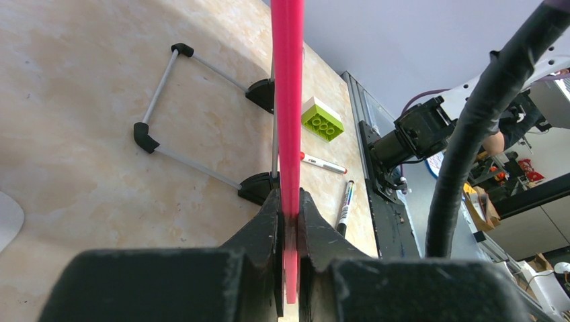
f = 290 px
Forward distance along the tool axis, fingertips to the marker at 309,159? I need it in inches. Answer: 6.7
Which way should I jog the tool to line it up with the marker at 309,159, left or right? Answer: right
